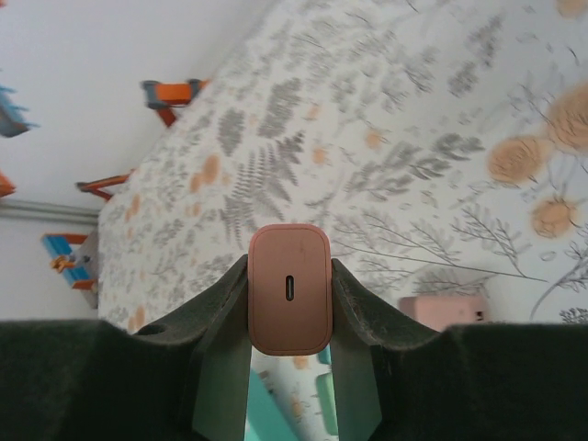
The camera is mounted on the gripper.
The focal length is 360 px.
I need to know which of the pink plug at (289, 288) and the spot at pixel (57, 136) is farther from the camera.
spot at pixel (57, 136)
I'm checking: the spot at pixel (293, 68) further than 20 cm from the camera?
Yes.
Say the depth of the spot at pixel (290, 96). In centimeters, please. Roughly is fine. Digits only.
37
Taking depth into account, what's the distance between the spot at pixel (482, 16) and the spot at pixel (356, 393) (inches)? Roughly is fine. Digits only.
10
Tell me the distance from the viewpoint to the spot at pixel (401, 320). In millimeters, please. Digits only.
82
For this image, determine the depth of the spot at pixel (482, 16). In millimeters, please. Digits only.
232
